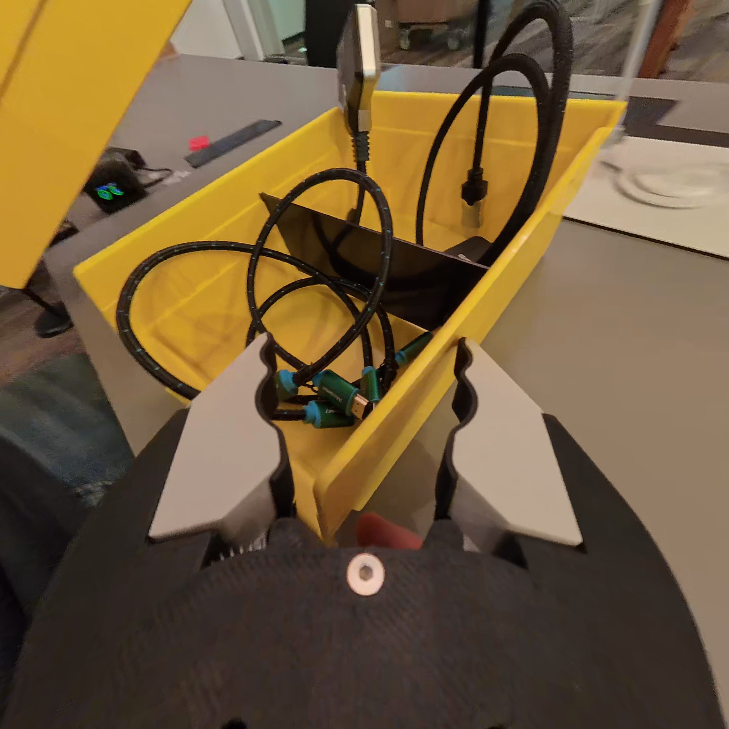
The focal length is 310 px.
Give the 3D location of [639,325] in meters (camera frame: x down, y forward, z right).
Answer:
(-0.027, 0.215, 0.193)

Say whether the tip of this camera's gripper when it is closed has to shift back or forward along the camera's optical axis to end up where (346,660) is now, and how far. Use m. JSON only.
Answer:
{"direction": "back", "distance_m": 0.112}

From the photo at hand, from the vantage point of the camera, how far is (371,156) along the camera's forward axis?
28.7cm

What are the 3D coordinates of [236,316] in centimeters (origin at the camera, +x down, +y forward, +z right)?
(-3.9, 24.7, -10.3)

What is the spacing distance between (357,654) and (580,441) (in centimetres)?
18.8

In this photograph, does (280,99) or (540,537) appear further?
(280,99)

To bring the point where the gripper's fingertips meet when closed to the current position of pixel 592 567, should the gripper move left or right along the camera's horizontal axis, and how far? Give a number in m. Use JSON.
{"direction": "right", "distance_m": 0.040}

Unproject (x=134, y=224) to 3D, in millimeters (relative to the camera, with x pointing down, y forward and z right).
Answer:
(-202, 441, -331)

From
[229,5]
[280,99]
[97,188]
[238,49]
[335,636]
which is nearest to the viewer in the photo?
[335,636]

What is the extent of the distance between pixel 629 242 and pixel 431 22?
3968 mm

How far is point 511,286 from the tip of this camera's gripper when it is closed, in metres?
0.105

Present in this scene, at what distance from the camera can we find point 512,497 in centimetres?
6.6

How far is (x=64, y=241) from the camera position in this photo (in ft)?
1.469

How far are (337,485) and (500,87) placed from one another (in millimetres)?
667

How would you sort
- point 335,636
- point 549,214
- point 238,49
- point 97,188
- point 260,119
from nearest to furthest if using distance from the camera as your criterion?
point 335,636, point 549,214, point 97,188, point 260,119, point 238,49

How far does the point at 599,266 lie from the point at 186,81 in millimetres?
1309

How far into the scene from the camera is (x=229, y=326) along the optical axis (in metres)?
0.246

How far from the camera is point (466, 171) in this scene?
0.813 feet

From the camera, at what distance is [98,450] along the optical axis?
24.8 centimetres

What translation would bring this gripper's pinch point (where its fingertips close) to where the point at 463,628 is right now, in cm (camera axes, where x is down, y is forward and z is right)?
(5.3, -10.9, 1.4)

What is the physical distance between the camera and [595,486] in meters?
0.068

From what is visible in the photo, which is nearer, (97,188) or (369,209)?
(369,209)

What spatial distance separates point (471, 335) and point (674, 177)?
30.7cm

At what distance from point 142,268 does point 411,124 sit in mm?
232

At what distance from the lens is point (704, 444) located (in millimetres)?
168

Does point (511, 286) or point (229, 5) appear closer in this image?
point (511, 286)

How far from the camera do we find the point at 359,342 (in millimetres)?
233
